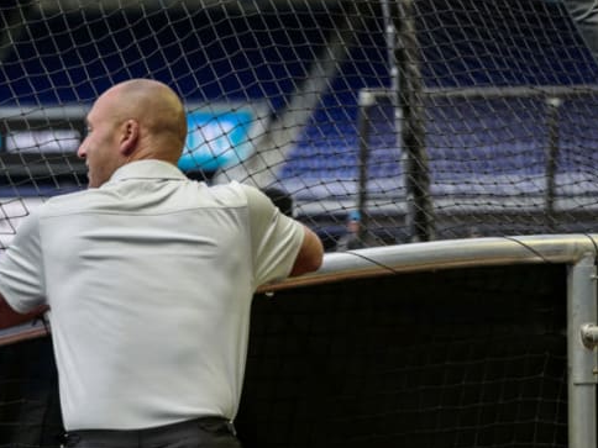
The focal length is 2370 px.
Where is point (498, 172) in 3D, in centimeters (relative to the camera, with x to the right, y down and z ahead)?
(81, -21, 960)

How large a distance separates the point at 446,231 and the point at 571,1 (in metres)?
1.78

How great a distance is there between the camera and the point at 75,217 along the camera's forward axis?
12.5ft

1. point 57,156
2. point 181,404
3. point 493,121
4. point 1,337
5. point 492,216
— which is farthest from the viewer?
point 57,156

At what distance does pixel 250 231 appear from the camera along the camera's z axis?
159 inches

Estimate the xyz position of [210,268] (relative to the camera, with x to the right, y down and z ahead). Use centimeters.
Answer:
(-14, 7, 387)

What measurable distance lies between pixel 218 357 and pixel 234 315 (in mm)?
111

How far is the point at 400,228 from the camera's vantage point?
327 inches

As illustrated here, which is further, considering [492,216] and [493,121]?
[493,121]

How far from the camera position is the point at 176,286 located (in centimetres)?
380

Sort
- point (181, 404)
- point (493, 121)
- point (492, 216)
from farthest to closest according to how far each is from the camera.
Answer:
point (493, 121) > point (492, 216) > point (181, 404)

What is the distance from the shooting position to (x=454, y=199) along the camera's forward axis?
811 centimetres

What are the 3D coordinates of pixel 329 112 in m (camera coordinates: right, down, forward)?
(0.15, -0.54, 11.52)

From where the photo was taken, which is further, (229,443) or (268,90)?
(268,90)

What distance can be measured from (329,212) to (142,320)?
5.24 metres

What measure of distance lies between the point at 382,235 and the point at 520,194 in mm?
900

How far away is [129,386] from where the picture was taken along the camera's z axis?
12.1ft

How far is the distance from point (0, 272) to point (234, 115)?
8788 mm

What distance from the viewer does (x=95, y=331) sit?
374cm

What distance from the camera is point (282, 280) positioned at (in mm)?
4364

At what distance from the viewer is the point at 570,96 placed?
9230 millimetres

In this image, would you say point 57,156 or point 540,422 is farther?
point 57,156

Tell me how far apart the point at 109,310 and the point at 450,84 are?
5068 mm
